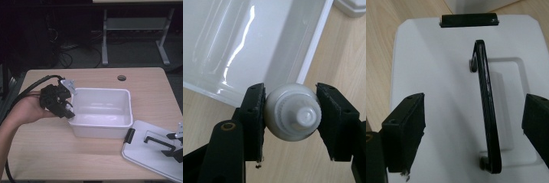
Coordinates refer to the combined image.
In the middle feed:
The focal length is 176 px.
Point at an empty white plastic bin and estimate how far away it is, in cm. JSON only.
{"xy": [225, 40], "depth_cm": 31.5}
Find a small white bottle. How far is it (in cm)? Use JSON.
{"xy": [292, 116], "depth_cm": 8.0}
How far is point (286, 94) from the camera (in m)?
0.089
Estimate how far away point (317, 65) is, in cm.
30.5
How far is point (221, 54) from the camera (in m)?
0.313
